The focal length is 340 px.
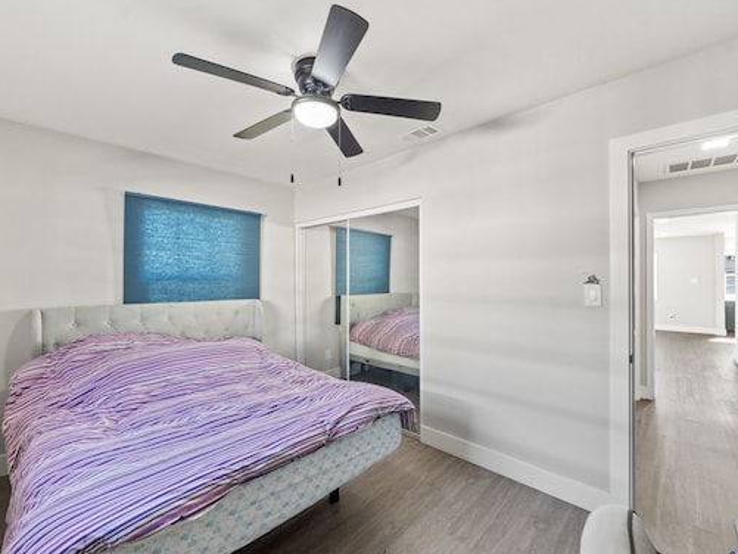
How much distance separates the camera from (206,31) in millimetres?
1638

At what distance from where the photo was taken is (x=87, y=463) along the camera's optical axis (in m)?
1.37

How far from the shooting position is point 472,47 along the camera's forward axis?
5.67 feet

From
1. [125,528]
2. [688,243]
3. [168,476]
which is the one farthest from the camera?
[688,243]

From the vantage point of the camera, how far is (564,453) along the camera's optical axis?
2162 mm

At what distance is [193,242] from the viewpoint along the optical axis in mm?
3361

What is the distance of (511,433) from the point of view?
2.40 m

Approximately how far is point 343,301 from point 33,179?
2.71 metres

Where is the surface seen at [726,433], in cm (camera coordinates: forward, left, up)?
(292, -313, -137)

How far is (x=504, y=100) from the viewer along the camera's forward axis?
2.25 m

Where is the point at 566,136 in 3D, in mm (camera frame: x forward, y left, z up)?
(2204, -1282, 909)

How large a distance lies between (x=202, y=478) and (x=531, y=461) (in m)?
2.08

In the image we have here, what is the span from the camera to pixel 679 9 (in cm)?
148

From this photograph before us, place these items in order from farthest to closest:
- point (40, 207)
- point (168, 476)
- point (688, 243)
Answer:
point (688, 243)
point (40, 207)
point (168, 476)

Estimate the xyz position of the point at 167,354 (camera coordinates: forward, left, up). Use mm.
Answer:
(2384, 1401, -540)

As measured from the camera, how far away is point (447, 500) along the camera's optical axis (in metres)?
2.17

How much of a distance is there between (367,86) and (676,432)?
153 inches

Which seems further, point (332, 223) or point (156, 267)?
point (332, 223)

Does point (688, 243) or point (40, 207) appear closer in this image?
point (40, 207)

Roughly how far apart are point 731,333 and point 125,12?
11.4 m

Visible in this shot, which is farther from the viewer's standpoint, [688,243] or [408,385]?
[688,243]

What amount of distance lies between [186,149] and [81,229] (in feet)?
3.46

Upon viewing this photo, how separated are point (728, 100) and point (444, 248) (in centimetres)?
174
